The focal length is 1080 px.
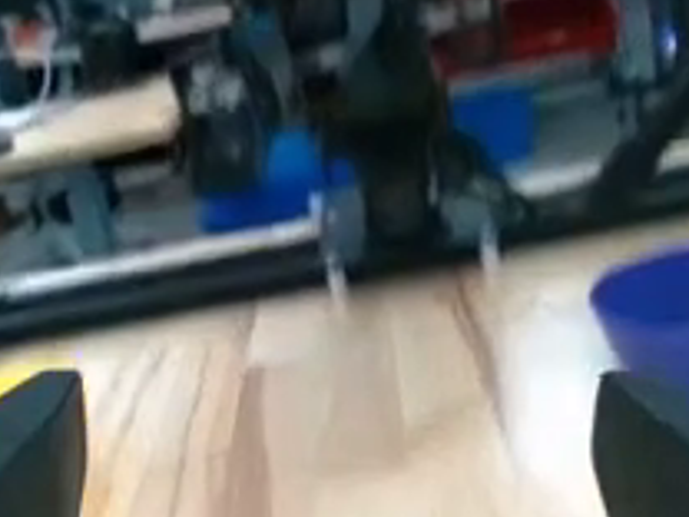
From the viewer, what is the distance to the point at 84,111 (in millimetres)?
2382

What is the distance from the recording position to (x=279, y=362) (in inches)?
25.80

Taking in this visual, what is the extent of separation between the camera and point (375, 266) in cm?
76.8

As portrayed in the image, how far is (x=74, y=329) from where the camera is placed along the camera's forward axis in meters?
0.785

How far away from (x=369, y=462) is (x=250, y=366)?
0.508ft

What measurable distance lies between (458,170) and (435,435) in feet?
0.933

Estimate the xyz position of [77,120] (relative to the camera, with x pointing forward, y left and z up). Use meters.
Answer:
(2.290, 0.585, 0.299)

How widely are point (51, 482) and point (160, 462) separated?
476mm

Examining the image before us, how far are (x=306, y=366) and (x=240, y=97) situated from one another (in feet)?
0.542

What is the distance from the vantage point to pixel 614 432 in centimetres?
10.6

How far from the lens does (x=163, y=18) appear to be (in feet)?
11.302

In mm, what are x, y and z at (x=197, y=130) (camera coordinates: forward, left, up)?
(612, 86, 73)

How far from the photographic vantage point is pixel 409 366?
620 mm

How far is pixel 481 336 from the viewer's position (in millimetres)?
647

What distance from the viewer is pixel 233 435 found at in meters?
0.571

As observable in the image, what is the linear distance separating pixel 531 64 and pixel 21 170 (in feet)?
6.940

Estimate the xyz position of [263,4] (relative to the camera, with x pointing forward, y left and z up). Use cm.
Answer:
(57.8, 4.6, 13.7)
